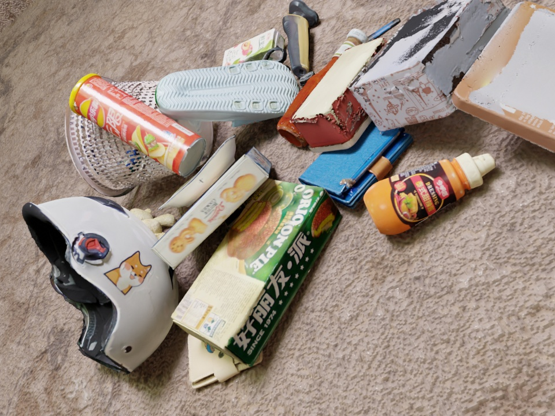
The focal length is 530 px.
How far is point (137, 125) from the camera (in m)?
0.786
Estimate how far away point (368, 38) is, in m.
0.867
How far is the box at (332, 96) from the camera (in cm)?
74.2
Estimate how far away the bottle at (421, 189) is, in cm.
61.7
